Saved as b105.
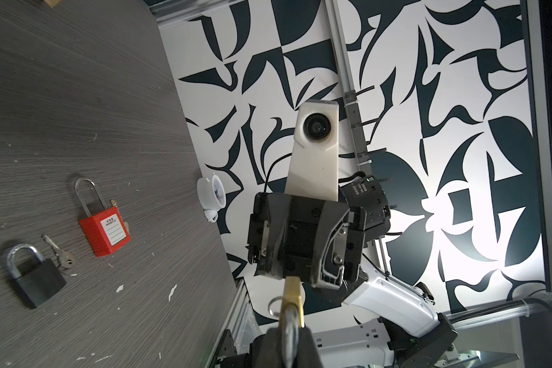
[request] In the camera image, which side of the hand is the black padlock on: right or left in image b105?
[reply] Left.
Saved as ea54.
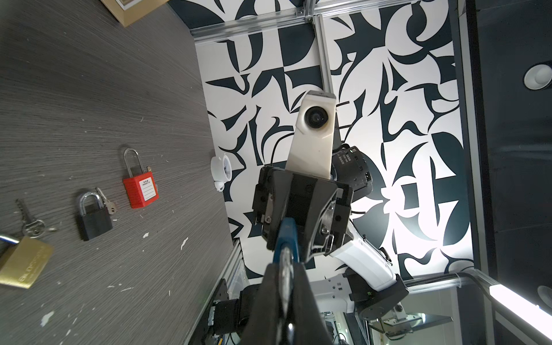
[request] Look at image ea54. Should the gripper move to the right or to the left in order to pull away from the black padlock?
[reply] Right.
